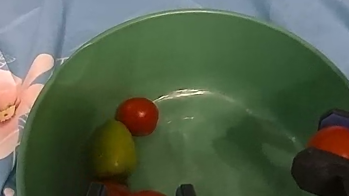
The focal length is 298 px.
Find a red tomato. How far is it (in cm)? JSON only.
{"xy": [140, 115], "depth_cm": 21.5}
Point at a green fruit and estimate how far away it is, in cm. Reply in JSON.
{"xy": [114, 149], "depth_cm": 19.5}
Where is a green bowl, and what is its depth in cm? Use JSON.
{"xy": [241, 44], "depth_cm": 20.3}
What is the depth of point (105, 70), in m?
0.20
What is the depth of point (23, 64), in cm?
26.5
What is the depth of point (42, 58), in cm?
23.6
